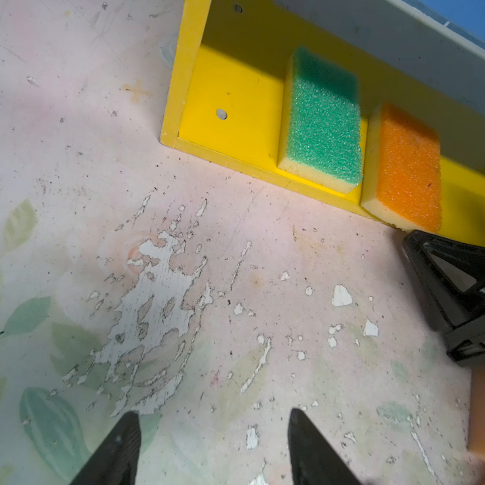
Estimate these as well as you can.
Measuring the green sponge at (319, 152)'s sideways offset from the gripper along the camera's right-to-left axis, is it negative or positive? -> Negative.
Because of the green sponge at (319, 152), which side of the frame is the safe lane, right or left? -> Left.
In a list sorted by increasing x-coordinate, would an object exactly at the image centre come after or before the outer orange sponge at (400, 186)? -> Before.
